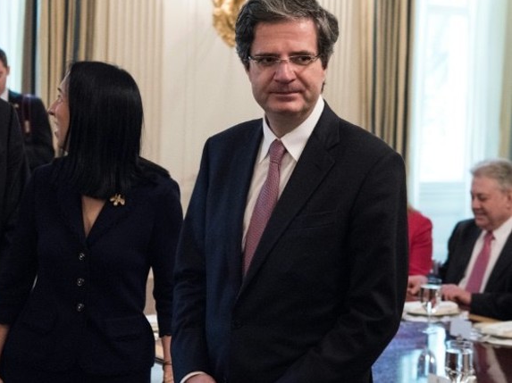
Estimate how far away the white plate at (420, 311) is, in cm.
382.0
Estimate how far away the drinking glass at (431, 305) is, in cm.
359.4
